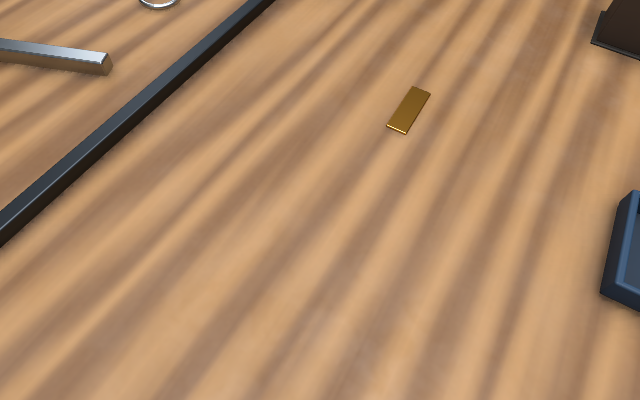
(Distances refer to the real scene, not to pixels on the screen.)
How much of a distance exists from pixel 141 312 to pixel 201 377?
0.195ft

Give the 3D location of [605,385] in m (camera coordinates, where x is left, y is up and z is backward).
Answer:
(-0.179, -0.116, -0.276)

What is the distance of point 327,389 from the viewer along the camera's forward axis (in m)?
0.266

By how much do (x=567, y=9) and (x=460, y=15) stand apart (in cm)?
12.9

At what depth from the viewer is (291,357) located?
0.276m

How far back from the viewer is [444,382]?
0.272 metres

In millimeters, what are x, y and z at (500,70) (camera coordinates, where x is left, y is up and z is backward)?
(-179, 128, -437)

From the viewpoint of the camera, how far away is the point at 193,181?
1.132 ft

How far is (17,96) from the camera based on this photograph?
38.5 centimetres

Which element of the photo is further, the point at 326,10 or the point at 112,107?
the point at 326,10

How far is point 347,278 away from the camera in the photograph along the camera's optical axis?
0.307 m

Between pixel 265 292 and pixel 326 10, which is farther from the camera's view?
pixel 326 10

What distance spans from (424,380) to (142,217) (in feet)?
0.739

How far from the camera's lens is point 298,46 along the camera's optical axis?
44.2 centimetres

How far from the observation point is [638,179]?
369mm

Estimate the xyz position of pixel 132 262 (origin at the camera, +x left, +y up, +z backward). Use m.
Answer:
(0.130, -0.043, -0.305)

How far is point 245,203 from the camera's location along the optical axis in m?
0.336

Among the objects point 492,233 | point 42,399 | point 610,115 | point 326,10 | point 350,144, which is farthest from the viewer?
point 326,10

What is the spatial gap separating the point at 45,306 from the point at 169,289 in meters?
0.078

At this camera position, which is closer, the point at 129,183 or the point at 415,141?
the point at 129,183

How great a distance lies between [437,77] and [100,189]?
0.315m

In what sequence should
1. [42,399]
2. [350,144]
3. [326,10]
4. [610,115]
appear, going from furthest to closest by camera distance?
[326,10] → [610,115] → [350,144] → [42,399]

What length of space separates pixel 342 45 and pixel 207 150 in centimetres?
18.3
